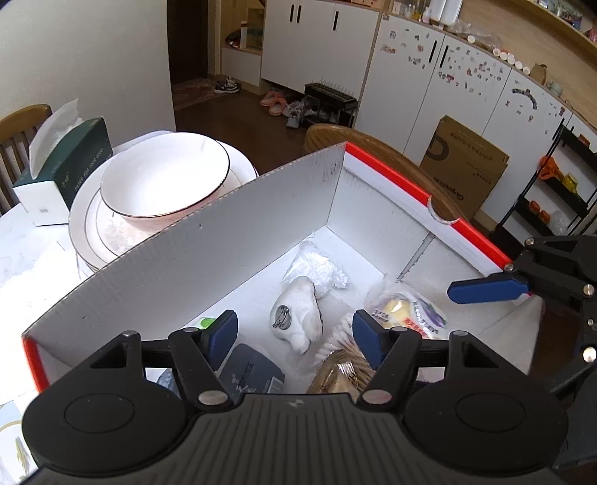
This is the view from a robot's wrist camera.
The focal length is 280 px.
> When you look at this photo, can you tell me which of the two, the bowl at <160, 182> or the white plush brooch at <298, 314>, is positioned farther away from the camera that took it?
As for the bowl at <160, 182> and the white plush brooch at <298, 314>, the farther away is the bowl.
> Tell me which of the dark blue pouch at <249, 372> and the green tissue box at <63, 167> is more distant from the lens.
Seen from the camera, of the dark blue pouch at <249, 372> and the green tissue box at <63, 167> the further one is the green tissue box.
> Where along the depth axis is the blueberry snack packet at <407, 309>, counting from the camera? [centimeters]
Along the camera's viewing axis, the blueberry snack packet at <407, 309> is 19.2 cm out.
> What's the camera's distance to the white corrugated box at <193, 261>? [centimeters]
Seen from the camera, the white corrugated box at <193, 261> lies at a depth of 17.8 cm.
> For this photo, is the spot at pixel <291, 159> or the spot at pixel <172, 354> closer to the camera?
In the depth comparison of the spot at pixel <291, 159> and the spot at pixel <172, 354>, the closer one is the spot at pixel <172, 354>.
> the depth at the spot at pixel <244, 244>? [centimeters]
The spot at pixel <244, 244> has a depth from the camera of 21.2 cm.
> Of the spot at pixel <401, 383> and the spot at pixel <105, 325>, which is a longer way from the camera?
Measured from the camera, the farther of the spot at pixel <401, 383> and the spot at pixel <105, 325> is the spot at pixel <105, 325>.
